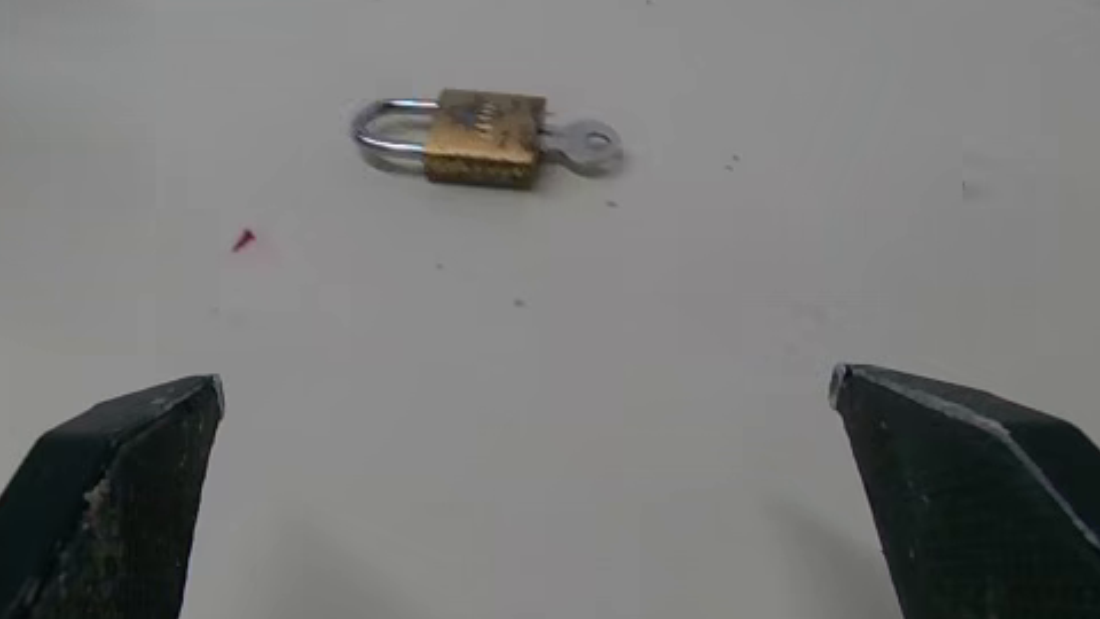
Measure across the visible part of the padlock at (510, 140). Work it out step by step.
True size ≈ 5.6 cm
Edge pixels: (351, 128), (618, 149)
Size in the image = √((618 − 351)² + (149 − 128)²) = 268 px
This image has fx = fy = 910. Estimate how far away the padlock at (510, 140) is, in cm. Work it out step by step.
Depth = focal length × true size / size in the image = 910 × 5.6 / 268 = 19.0 cm
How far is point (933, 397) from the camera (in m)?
0.084
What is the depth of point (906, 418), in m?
0.088
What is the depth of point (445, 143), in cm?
18.1
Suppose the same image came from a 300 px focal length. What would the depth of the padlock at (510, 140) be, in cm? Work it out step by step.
Depth = focal length × true size / size in the image = 300 × 5.6 / 268 = 6.3 cm
